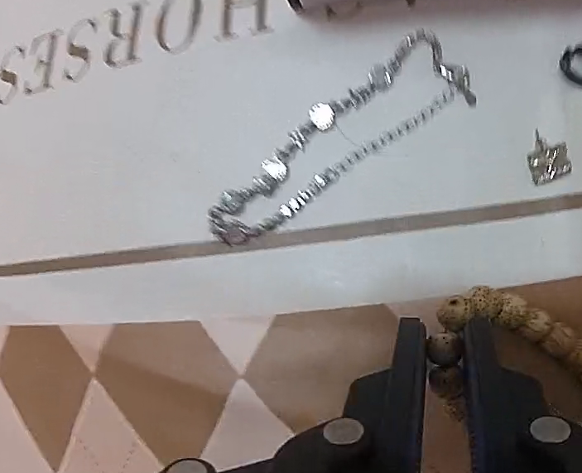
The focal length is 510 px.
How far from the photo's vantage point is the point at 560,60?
0.139 m

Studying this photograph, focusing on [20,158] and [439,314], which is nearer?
[439,314]

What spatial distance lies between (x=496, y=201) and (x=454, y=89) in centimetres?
3.8

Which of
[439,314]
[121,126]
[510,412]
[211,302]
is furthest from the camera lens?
[121,126]

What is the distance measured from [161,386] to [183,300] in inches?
1.19

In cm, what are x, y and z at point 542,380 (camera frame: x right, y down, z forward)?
(7.0, 4.3, 12.9)

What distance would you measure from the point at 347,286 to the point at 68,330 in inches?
4.23

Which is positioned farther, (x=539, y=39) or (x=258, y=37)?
(x=258, y=37)

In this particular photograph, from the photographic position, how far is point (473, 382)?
91 mm

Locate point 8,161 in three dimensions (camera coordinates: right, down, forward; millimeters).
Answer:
(-127, -28, 198)

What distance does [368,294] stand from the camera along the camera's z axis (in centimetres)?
14.7

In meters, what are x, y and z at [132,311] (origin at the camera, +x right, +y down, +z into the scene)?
(-0.056, 0.026, 0.169)

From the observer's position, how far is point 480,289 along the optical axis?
0.137m

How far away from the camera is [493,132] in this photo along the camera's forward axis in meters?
0.143

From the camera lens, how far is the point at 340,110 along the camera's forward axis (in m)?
0.157

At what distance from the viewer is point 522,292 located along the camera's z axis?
134 millimetres

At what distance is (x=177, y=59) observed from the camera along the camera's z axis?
178 mm

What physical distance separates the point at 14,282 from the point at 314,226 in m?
0.130

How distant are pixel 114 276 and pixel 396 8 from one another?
0.437ft

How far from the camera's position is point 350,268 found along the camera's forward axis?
5.89 inches

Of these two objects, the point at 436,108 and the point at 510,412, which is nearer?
the point at 510,412

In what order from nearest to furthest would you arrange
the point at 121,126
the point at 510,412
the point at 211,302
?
the point at 510,412 → the point at 211,302 → the point at 121,126
